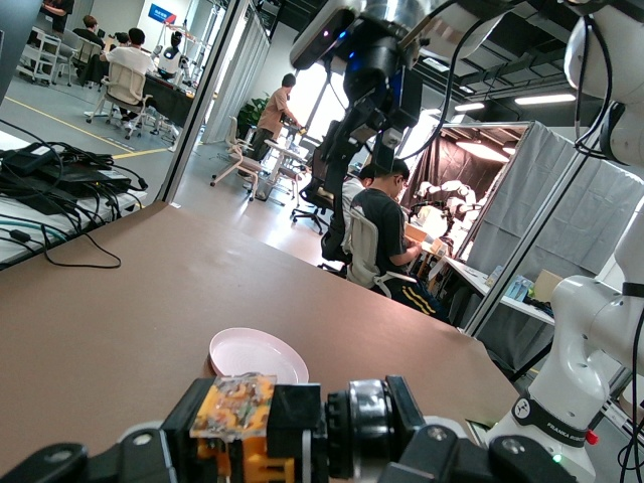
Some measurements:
[request] How much is the distance from the surface at (494,386) to the surface at (204,100)? Reply in plain English.
[reply] roughly 122.5 centimetres
[request] What's the camera's distance to the surface at (592,416)? Reply in plain English.
[reply] It's roughly 71.4 centimetres from the lens.
[request] What is the depth value of the surface at (382,125)? Reply in plain English.
[reply] The camera is 47.1 centimetres from the surface at (382,125).
